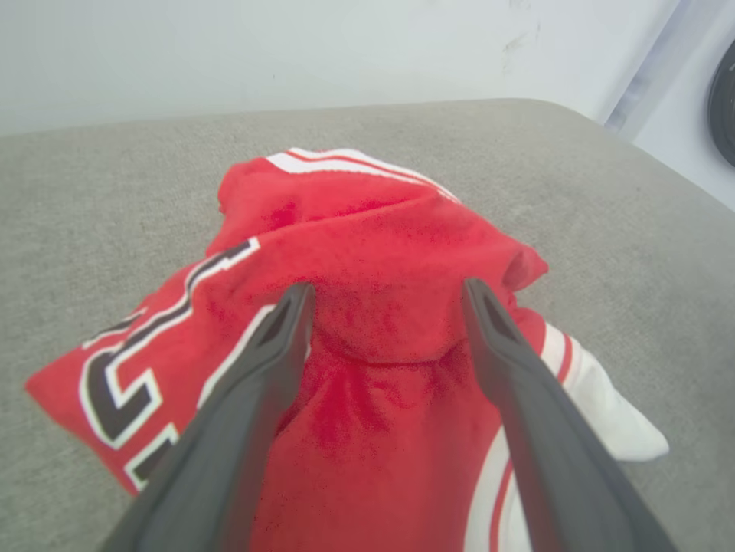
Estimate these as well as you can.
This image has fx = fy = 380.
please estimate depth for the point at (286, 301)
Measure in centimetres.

It's about 9.7 cm away.

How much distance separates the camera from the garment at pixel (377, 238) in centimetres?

11.5 cm or so.

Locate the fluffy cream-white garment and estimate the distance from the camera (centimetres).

I don't see a fluffy cream-white garment.

